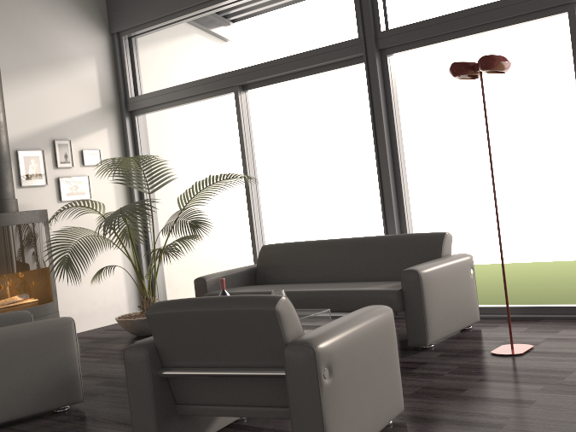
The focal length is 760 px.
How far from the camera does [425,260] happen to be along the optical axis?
5.51 m

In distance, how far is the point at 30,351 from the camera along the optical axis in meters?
4.33

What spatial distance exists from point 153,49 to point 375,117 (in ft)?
11.4

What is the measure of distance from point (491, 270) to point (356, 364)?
19.5 feet

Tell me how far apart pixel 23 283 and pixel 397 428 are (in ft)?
13.9

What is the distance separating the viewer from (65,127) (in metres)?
7.67

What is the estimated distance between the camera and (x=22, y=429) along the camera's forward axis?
4.18 meters

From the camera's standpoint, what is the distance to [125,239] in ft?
25.9

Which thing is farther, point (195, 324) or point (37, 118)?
point (37, 118)

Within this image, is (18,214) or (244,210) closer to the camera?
(18,214)

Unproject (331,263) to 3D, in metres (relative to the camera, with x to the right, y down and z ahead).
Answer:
(0.35, 0.38, 6.04)

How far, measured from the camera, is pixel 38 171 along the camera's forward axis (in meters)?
7.38

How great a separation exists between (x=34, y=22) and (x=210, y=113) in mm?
2473

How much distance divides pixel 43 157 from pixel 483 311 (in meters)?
4.41

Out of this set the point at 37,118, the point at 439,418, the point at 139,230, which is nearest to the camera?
the point at 439,418

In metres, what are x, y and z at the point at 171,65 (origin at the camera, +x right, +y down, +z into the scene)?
(-1.36, -1.77, 8.87)

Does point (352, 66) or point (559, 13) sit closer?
point (559, 13)

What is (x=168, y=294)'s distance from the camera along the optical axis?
8.56m

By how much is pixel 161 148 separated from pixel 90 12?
1660 millimetres

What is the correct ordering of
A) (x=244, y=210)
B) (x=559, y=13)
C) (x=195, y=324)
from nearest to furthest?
1. (x=195, y=324)
2. (x=559, y=13)
3. (x=244, y=210)

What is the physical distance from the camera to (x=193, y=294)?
8.85 m

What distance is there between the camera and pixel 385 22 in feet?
20.5

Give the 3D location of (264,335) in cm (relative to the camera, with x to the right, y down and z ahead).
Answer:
(-9, 46, 297)
